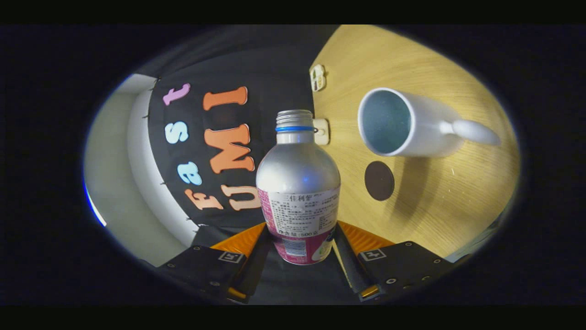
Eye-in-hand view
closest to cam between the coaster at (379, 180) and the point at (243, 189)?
the coaster at (379, 180)
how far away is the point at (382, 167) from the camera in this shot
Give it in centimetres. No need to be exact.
21 cm
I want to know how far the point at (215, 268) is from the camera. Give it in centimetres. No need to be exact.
5 cm
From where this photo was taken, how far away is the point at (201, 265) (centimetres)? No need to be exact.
5 cm
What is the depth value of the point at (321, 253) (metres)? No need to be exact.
0.12 m
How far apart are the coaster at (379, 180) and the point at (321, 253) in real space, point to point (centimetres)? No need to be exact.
17 cm
